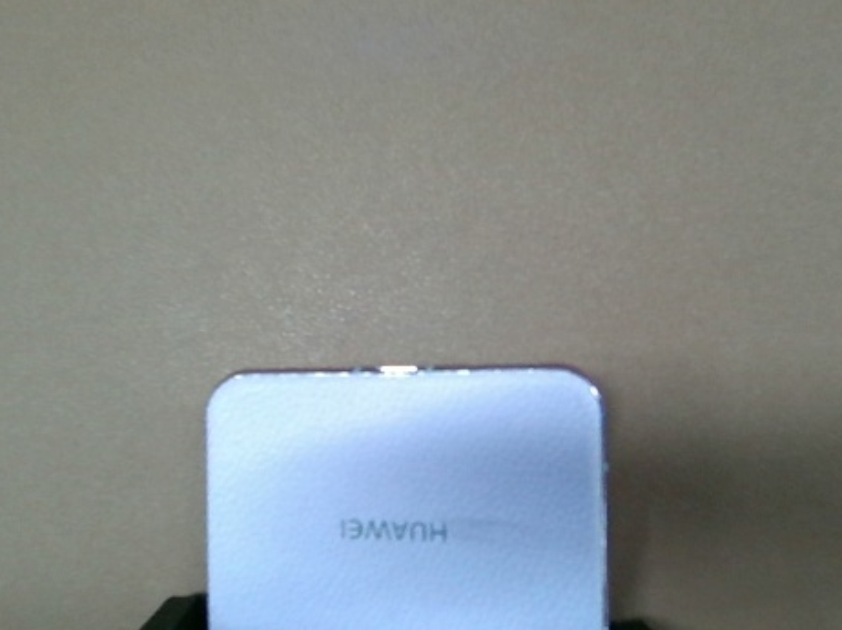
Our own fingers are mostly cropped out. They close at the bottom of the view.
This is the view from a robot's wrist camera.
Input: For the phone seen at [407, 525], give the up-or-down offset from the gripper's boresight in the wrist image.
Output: up by 33 mm
